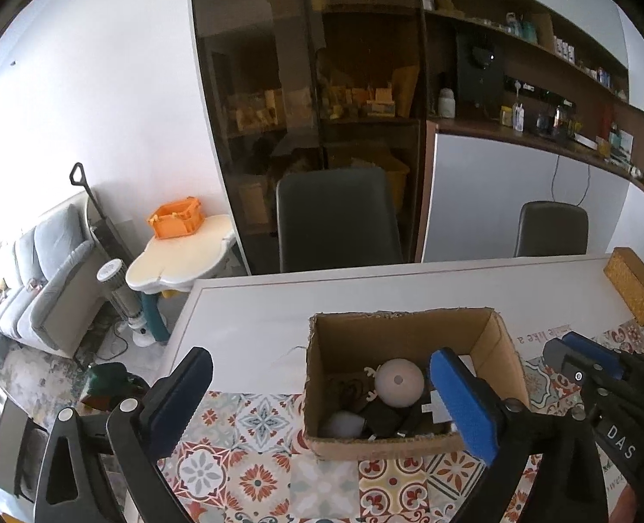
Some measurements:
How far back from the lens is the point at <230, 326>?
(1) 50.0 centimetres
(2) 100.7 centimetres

1

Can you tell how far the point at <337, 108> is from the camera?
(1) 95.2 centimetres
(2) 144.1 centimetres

1

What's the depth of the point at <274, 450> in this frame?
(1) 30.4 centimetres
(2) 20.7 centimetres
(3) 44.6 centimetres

1

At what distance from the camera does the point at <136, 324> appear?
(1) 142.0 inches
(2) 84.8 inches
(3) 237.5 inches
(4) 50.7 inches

4

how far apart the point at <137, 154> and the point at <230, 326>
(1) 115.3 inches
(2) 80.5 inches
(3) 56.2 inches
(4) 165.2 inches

3

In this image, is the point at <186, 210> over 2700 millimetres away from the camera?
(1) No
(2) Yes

1

